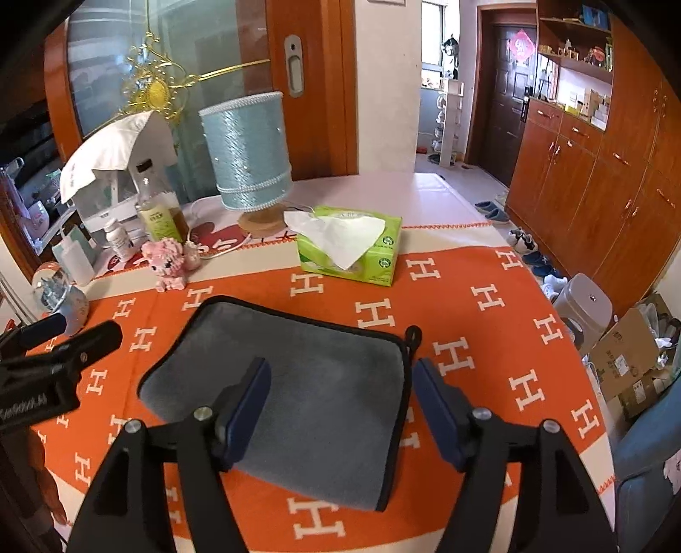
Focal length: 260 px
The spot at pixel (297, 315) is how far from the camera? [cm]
32.2 cm.

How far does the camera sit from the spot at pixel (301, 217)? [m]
0.343 m.

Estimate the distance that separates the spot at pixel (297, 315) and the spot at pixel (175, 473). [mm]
249 mm.

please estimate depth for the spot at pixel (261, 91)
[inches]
18.2 in.

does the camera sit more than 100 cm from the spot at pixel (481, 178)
Yes.

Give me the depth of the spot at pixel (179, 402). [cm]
23.2 cm.

